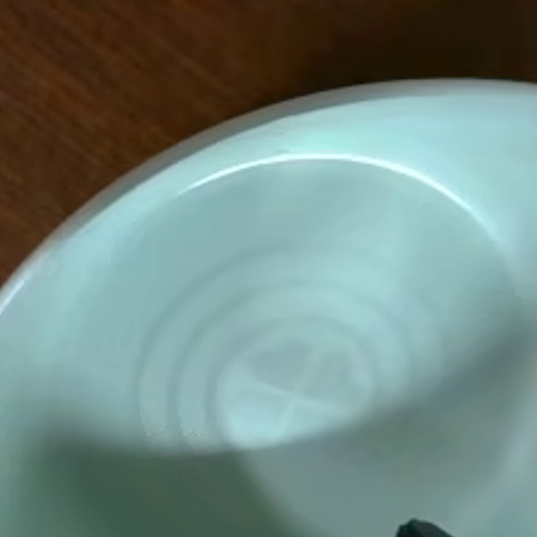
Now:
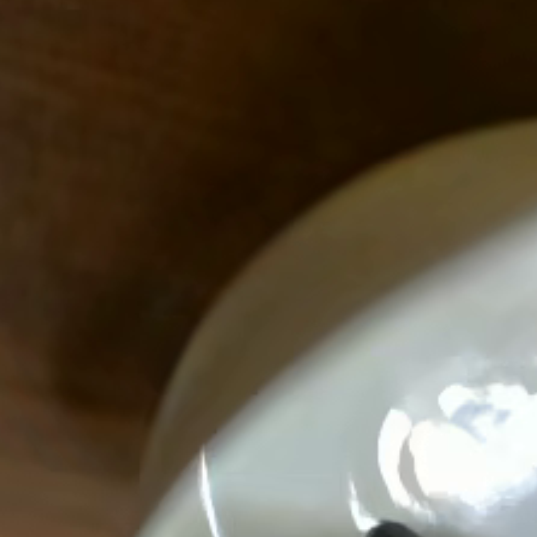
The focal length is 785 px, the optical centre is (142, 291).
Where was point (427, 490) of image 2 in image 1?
out of view
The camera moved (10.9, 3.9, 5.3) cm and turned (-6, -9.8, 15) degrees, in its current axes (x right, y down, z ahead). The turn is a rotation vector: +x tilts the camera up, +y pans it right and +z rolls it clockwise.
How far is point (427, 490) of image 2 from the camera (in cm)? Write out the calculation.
Match in image 1: out of view, so can't triangulate
Depth by eye ≈ 11.2 cm
